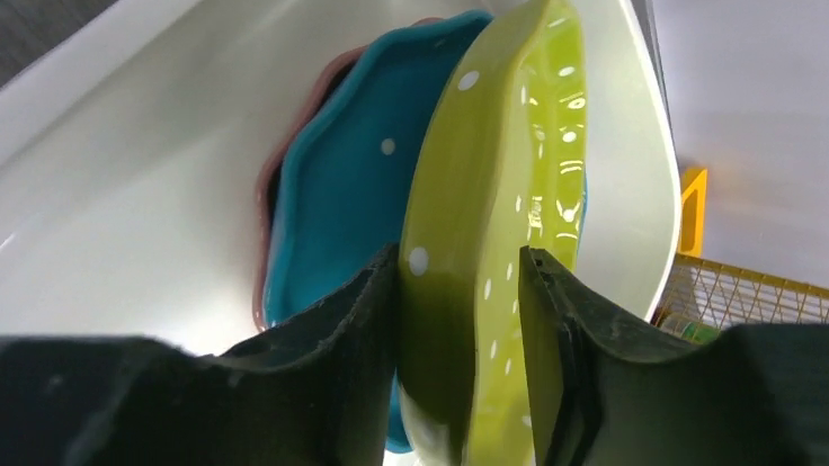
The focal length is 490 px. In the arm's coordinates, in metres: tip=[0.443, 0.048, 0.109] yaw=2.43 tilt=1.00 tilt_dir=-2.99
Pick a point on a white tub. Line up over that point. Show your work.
White tub: pixel (148, 114)
Going straight down, the gripper lands at: (361, 225)
Error right in the image ≈ -0.059 m
Error up in the image ≈ 0.043 m
Image right, in the arm's axes = (cos(yaw), sin(yaw)) = (cos(2.43), sin(2.43)) = (-0.757, 0.653)
Image up, in the arm's axes = (-sin(yaw), cos(yaw)) = (-0.653, -0.757)
Move = error right × image right + error up × image up = -0.059 × (-0.757, 0.653) + 0.043 × (-0.653, -0.757) = (0.017, -0.071) m
Target = tip + move = (0.443, 0.048) + (0.017, -0.071) = (0.460, -0.023) m
Length of the move = √(0.017² + (-0.071)²) = 0.073 m
Already lined up (within 0.02 m)? 0.073 ≥ 0.02, so no
